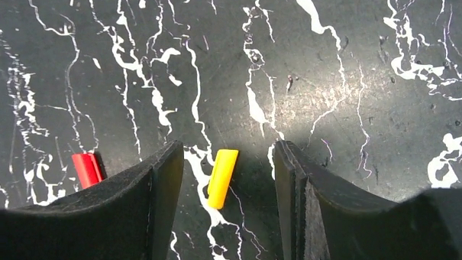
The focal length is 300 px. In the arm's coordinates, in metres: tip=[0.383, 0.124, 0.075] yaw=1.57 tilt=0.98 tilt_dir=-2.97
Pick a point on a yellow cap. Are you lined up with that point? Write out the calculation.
Yellow cap: pixel (226, 158)
Spot straight below the gripper: (252, 143)
Gap right in the image: about -0.017 m
Gap up in the image: about -0.010 m
Image right, in the arm's axes = (cos(yaw), sin(yaw)) = (cos(1.57), sin(1.57)) = (0.001, 1.000)
Image up, in the arm's axes = (-sin(yaw), cos(yaw)) = (-1.000, 0.001)
Move = gap right * image right + gap up * image up = -0.017 * (0.001, 1.000) + (-0.010) * (-1.000, 0.001) = (0.010, -0.017) m
Target = tip + move = (0.383, 0.124) + (0.010, -0.017) = (0.393, 0.107) m
Distance to move = sqrt(0.010^2 + (-0.017)^2) = 0.01972 m
Lined up (within 0.02 m)? 0.01972 < 0.02, so yes
